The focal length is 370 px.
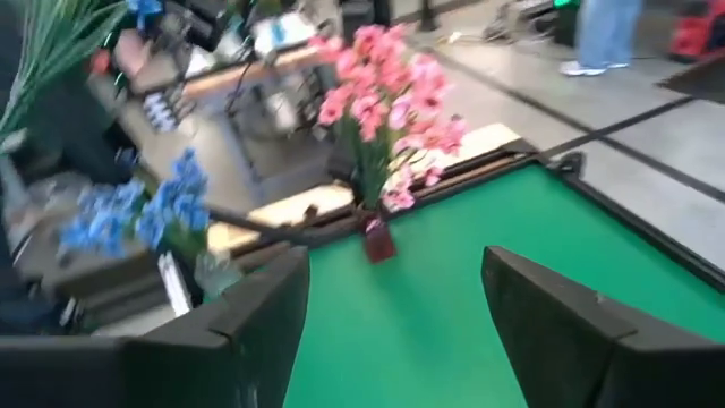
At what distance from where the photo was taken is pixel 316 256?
709mm

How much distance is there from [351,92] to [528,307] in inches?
13.95

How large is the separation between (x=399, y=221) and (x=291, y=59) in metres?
1.297

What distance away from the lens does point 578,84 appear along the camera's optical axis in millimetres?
2624

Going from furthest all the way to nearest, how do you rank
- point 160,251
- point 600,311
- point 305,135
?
point 305,135 → point 160,251 → point 600,311

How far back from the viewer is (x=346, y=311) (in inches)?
23.60

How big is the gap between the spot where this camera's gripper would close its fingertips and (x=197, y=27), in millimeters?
367

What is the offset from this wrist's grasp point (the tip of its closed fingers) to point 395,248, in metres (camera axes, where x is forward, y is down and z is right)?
(0.553, 0.067, 0.052)

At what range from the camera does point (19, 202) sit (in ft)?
6.641

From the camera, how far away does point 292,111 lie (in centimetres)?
273.4

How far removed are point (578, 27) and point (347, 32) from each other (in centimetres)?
318.1

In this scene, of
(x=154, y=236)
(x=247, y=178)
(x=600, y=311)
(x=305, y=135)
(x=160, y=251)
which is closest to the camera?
(x=600, y=311)

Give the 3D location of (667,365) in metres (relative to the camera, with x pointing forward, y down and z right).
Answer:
(0.051, 0.023, 0.043)

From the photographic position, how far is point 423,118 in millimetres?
401

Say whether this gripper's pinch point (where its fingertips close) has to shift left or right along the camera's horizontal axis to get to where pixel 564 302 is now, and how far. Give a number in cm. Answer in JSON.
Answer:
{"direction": "right", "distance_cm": 3.0}

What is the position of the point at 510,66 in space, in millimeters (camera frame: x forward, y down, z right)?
(3089, -1136, 1258)

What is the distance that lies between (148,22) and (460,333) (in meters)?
0.524

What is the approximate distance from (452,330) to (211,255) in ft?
1.322

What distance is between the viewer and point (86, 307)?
697mm

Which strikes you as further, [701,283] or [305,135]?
[305,135]

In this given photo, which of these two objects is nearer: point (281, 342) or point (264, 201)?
point (281, 342)

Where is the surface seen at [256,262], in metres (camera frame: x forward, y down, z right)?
(0.711, 0.118, -0.202)

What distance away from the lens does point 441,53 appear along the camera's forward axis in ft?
11.851

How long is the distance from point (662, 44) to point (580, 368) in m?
3.718

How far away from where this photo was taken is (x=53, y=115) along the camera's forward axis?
1.527 feet

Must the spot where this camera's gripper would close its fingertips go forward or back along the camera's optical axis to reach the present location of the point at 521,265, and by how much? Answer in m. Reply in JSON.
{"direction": "back", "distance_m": 0.020}

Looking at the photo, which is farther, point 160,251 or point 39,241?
point 39,241
